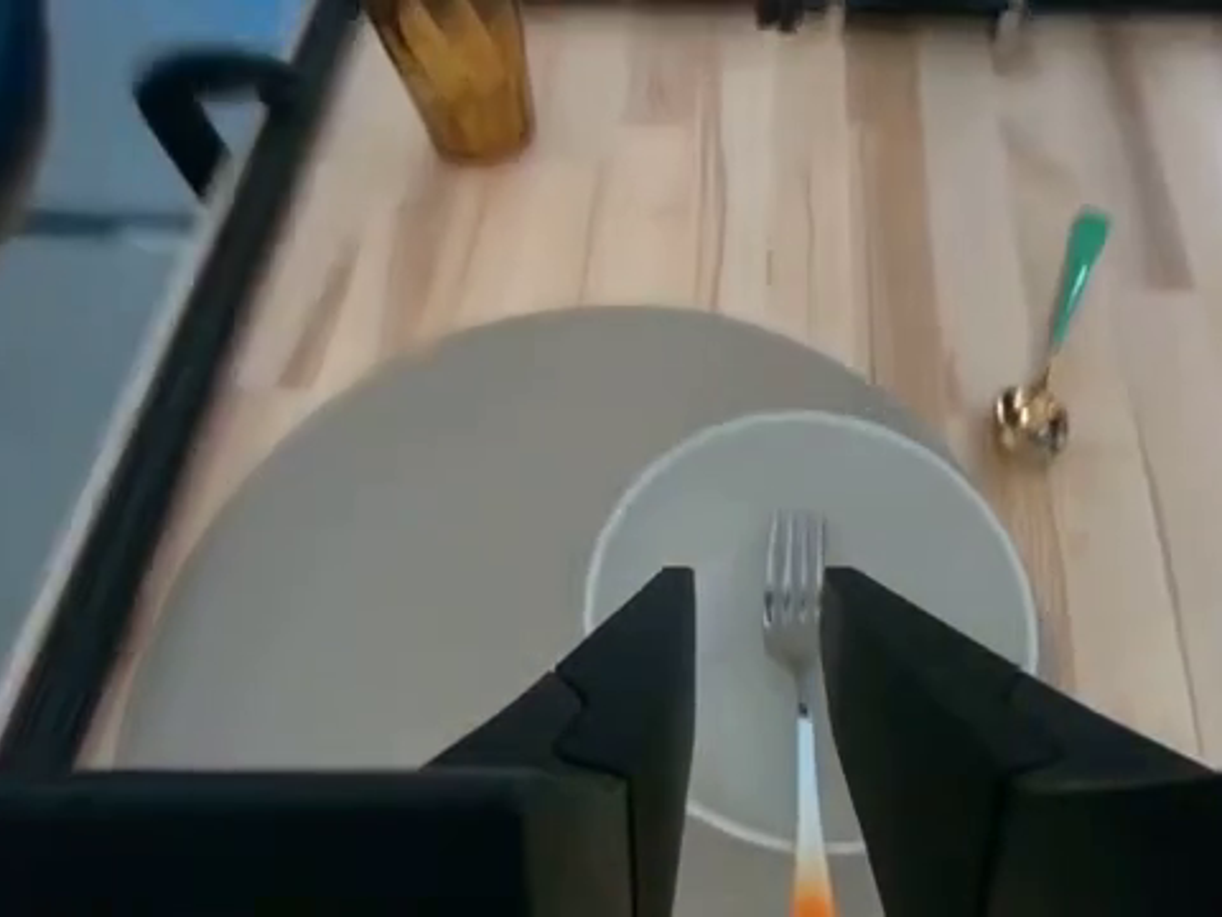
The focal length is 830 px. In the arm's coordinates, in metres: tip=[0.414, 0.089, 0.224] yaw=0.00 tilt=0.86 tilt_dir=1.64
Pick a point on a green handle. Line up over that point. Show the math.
Green handle: at (1085, 240)
Going straight down, the gripper lands at: (771, 815)
Error right in the image ~ 0.183 m
Error up in the image ~ 0.280 m
Image right, in the arm's axes = (cos(yaw), sin(yaw)) = (cos(0.00), sin(0.00)) = (1.000, 0.000)
Image up, in the arm's axes = (-sin(yaw), cos(yaw)) = (0.000, 1.000)
Move = error right * image right + error up * image up = 0.183 * (1.000, 0.000) + 0.280 * (0.000, 1.000) = (0.183, 0.280) m
New position = tip + move = (0.414, 0.089) + (0.183, 0.280) = (0.597, 0.369) m
Distance to move = sqrt(0.183**2 + 0.280**2) = 0.334 m
Lined up to begin with (within 0.02 m)? 0.334 >= 0.02, so no
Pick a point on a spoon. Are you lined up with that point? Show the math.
Spoon: at (1029, 411)
Going straight down, the gripper lands at: (771, 815)
Error right in the image ~ 0.131 m
Error up in the image ~ 0.175 m
Image right, in the arm's axes = (cos(yaw), sin(yaw)) = (cos(0.00), sin(0.00)) = (1.000, 0.000)
Image up, in the arm's axes = (-sin(yaw), cos(yaw)) = (0.000, 1.000)
Move = error right * image right + error up * image up = 0.131 * (1.000, 0.000) + 0.175 * (0.000, 1.000) = (0.131, 0.175) m
New position = tip + move = (0.414, 0.089) + (0.131, 0.175) = (0.545, 0.264) m
Distance to move = sqrt(0.131**2 + 0.175**2) = 0.219 m
Lined up (within 0.02 m)? 0.219 >= 0.02, so no
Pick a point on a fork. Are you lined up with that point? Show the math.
Fork: at (793, 594)
Going straight down, the gripper lands at: (771, 815)
Error right in the image ~ 0.014 m
Error up in the image ~ 0.085 m
Image right, in the arm's axes = (cos(yaw), sin(yaw)) = (cos(0.00), sin(0.00)) = (1.000, 0.000)
Image up, in the arm's axes = (-sin(yaw), cos(yaw)) = (0.000, 1.000)
Move = error right * image right + error up * image up = 0.014 * (1.000, 0.000) + 0.085 * (0.000, 1.000) = (0.014, 0.085) m
New position = tip + move = (0.414, 0.089) + (0.014, 0.085) = (0.428, 0.174) m
Distance to move = sqrt(0.014**2 + 0.085**2) = 0.086 m
Lined up (within 0.02 m)? 0.086 >= 0.02, so no
